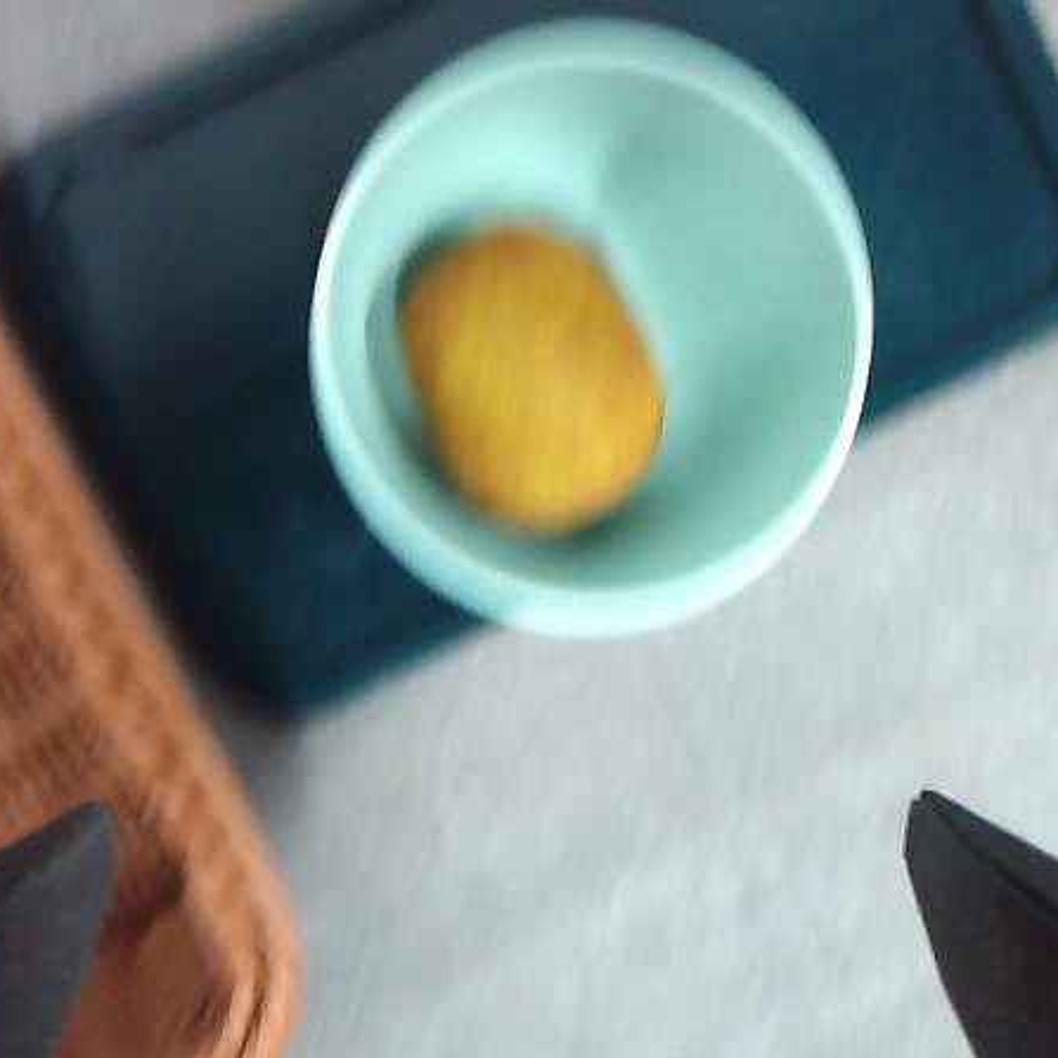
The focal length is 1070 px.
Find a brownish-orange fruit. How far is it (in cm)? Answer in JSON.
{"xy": [533, 377], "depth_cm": 24.2}
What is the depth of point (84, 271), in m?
0.282
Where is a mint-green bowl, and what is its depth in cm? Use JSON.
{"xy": [758, 237], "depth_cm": 25.6}
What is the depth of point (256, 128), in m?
0.285
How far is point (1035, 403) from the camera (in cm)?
29.6
